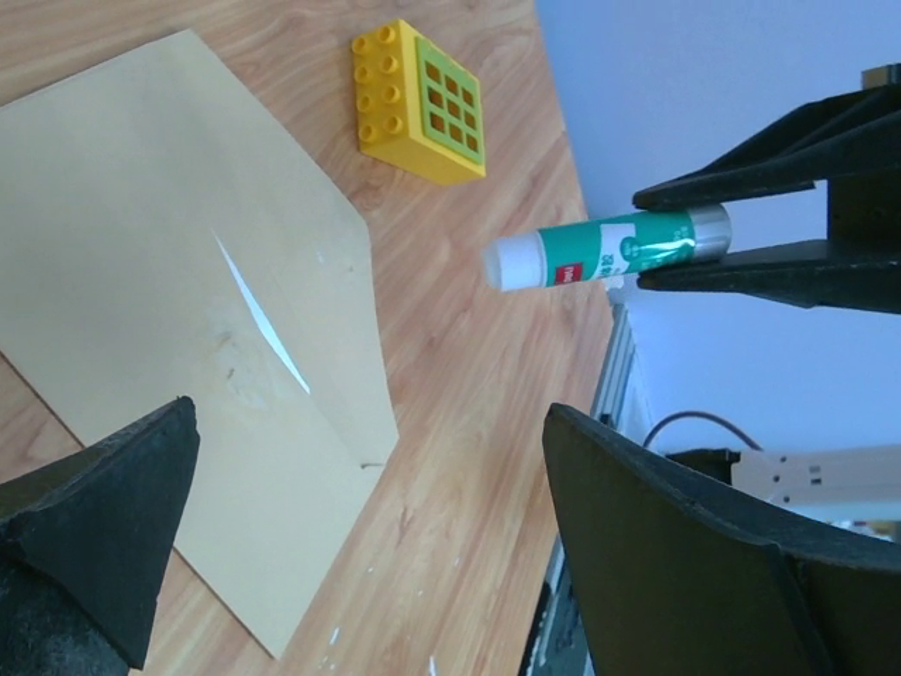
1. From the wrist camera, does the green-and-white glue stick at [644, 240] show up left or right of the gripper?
right
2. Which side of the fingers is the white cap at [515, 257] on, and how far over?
right by 1.8 in
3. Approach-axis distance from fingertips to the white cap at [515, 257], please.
roughly 2.4 in
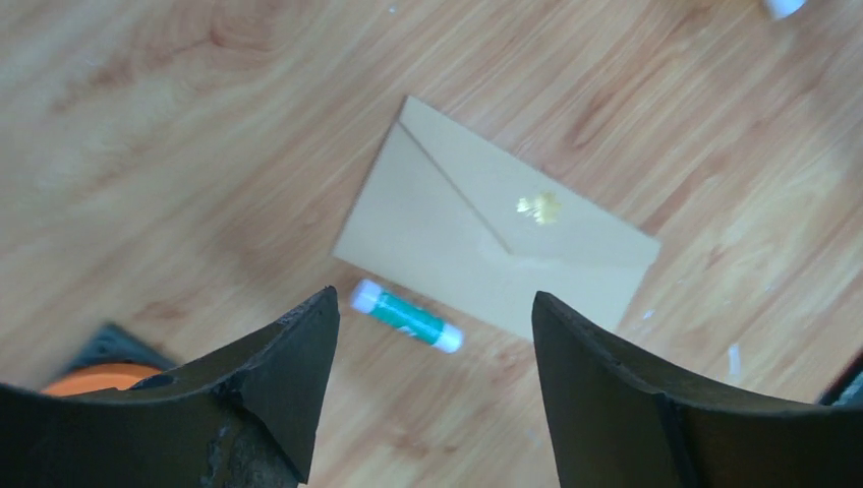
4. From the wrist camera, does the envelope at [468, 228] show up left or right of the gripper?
right
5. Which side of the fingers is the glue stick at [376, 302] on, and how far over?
left by 1.5 in
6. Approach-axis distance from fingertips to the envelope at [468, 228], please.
roughly 4.6 in
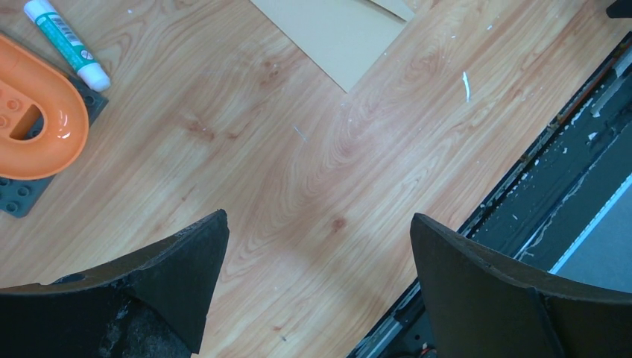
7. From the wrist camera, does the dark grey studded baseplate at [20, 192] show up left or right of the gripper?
left
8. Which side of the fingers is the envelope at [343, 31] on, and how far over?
right by 0.9 in
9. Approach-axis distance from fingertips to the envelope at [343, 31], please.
roughly 9.5 in
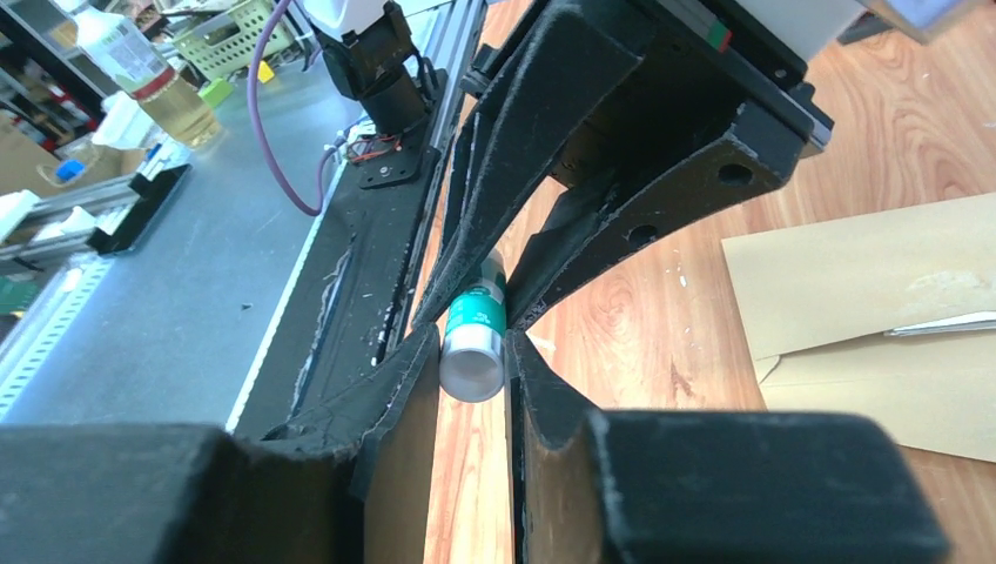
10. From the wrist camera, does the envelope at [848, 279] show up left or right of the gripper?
right
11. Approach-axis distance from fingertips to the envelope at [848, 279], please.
roughly 4.3 in
